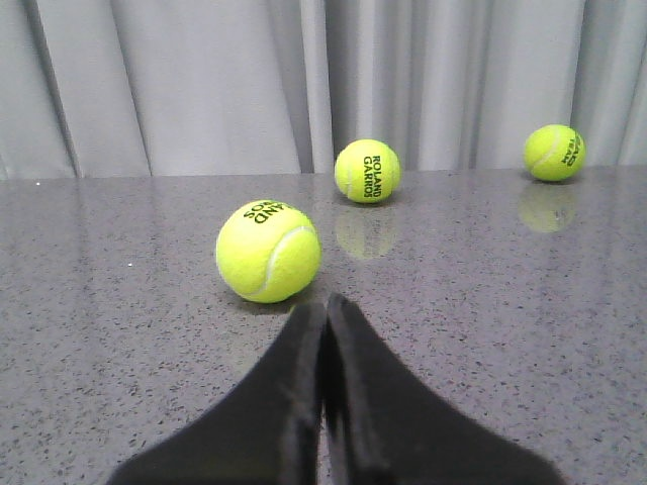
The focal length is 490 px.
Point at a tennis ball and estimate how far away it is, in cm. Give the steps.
Position in the image: (268, 251)
Edge pixels: (231, 288), (305, 214)
Apparent span = √((305 - 231)² + (288 - 214)²) = 105 px
True span ≈ 6.8 cm
Depth = focal length × true span / apparent span = 490 × 6.8 / 105 = 31.7 cm
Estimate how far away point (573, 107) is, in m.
0.65
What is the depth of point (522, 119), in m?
0.64
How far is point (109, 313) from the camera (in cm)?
33.1
